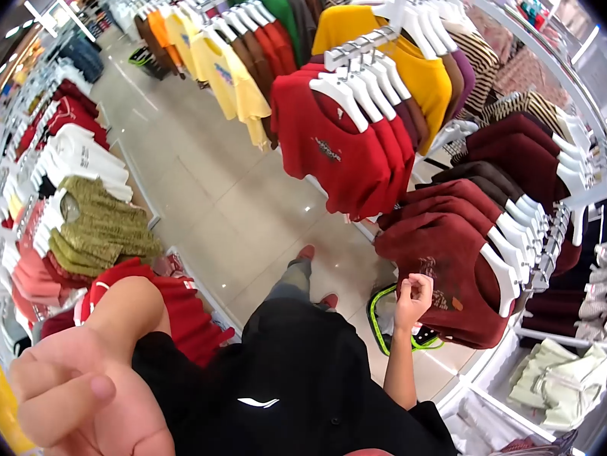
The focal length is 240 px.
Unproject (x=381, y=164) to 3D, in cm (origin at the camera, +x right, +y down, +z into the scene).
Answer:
(17.4, -14.2, 49.4)

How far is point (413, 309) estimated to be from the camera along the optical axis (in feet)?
1.37

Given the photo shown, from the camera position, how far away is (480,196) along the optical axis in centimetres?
42.0

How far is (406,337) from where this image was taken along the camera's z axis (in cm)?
42.9

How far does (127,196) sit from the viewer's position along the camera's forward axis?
42.65 inches

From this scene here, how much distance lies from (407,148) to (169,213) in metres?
1.84

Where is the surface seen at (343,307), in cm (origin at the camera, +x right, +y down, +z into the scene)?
(25.2, 49.9, 141.5)

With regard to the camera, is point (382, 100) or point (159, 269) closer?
point (382, 100)

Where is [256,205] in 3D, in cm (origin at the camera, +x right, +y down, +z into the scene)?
(-32.7, -16.0, 161.7)

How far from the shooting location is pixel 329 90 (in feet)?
1.46

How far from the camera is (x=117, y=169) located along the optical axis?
1.08 m

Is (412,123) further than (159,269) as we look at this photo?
No

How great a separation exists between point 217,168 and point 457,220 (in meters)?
1.59

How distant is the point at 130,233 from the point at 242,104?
779 millimetres

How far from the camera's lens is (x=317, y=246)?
1.59 m

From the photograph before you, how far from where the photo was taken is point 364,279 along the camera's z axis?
1471 mm

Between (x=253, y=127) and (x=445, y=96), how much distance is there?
29.78 inches

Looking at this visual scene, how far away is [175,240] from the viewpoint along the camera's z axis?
1.64 metres

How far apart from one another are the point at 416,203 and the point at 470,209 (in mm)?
213

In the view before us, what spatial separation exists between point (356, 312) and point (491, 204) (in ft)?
3.68

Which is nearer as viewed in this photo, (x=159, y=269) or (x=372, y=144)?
(x=372, y=144)
